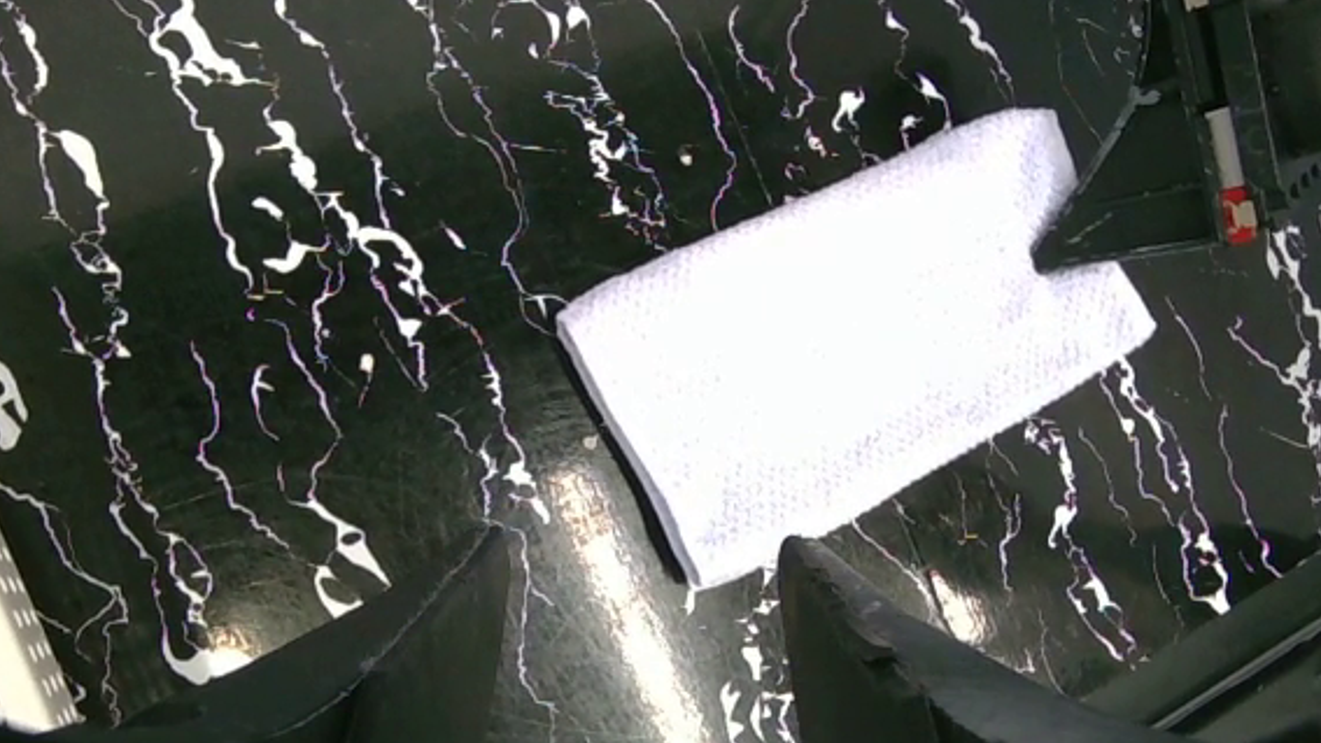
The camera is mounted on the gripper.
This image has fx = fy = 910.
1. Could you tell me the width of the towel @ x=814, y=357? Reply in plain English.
Maybe 12.6 cm.
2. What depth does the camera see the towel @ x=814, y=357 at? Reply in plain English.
The depth is 37.6 cm.
